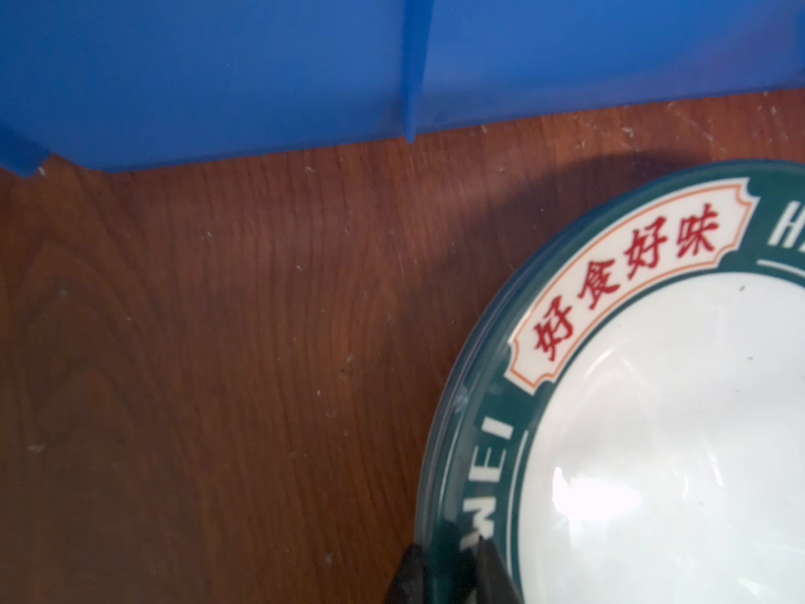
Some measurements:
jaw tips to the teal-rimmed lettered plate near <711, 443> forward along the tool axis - 2.9cm
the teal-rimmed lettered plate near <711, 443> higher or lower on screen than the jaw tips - higher
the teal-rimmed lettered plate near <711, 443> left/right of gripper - right
